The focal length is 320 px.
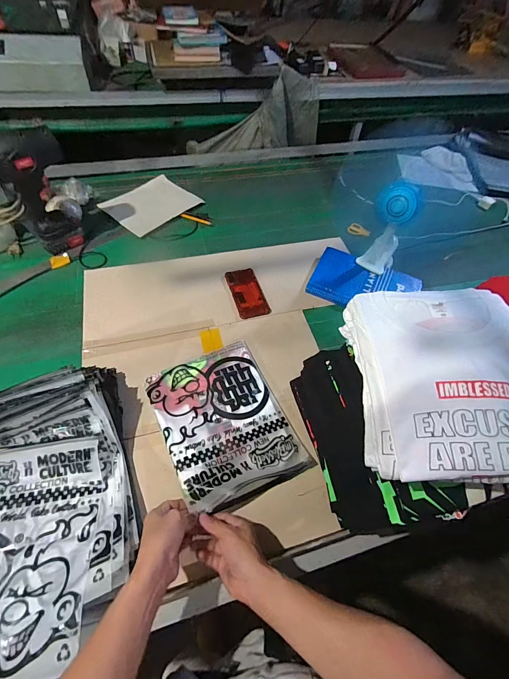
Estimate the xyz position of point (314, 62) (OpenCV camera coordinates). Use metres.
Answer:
(0.325, -1.495, 1.725)

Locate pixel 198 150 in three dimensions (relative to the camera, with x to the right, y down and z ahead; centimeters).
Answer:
(-30.5, -101.9, 171.9)

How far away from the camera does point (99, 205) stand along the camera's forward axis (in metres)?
1.018

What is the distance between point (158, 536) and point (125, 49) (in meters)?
2.384

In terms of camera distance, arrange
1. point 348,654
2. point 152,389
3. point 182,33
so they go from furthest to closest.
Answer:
point 182,33
point 152,389
point 348,654

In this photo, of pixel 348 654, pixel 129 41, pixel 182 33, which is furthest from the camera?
pixel 129 41

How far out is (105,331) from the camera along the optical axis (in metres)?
0.765

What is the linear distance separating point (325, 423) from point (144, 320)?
49.8 centimetres

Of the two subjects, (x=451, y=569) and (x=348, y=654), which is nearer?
(x=348, y=654)

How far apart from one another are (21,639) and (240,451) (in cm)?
37.7

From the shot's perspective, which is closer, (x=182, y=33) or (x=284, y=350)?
(x=284, y=350)

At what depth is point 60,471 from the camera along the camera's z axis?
0.551 m

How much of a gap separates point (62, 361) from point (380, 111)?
6.662 ft

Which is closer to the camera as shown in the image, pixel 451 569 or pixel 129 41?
pixel 451 569

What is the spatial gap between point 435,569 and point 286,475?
1.275m

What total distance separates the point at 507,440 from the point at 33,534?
689 mm

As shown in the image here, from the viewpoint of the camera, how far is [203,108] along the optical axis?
63.36 inches

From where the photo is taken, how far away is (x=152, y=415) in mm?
638

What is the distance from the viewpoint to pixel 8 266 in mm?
863

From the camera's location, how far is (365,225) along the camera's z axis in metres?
1.017

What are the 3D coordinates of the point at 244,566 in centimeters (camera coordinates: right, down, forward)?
(-1.3, 31.1, 43.5)

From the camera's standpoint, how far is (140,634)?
0.367 metres

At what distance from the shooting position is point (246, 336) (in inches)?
30.56
